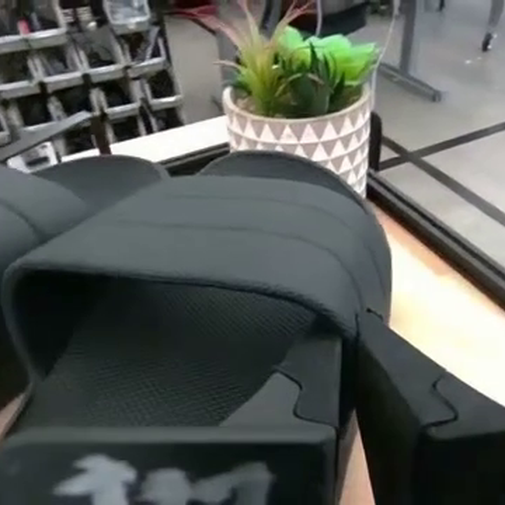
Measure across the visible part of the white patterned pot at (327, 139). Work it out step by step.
Actual span ≈ 12.3 cm
Edge pixels: (229, 141), (368, 141)
Span in pixels = 368 - 229 = 139 px
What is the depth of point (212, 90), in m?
2.65
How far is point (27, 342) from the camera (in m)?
0.12
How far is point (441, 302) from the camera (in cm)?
37.5
